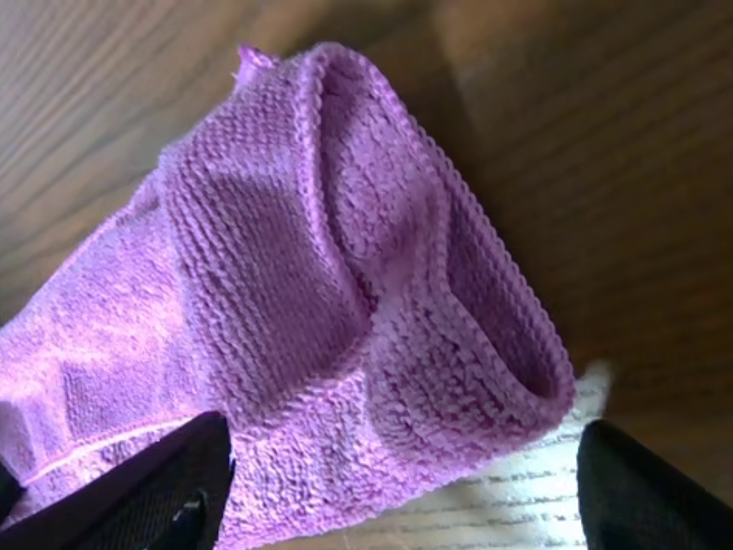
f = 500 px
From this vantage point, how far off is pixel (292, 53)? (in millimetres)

134 millimetres

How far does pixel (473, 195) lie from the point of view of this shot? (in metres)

0.104 metres

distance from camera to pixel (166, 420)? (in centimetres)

16.9 centimetres

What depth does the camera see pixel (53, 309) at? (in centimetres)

17.6 centimetres

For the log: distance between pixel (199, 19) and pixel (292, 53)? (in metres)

0.042 metres

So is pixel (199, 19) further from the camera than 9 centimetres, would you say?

yes

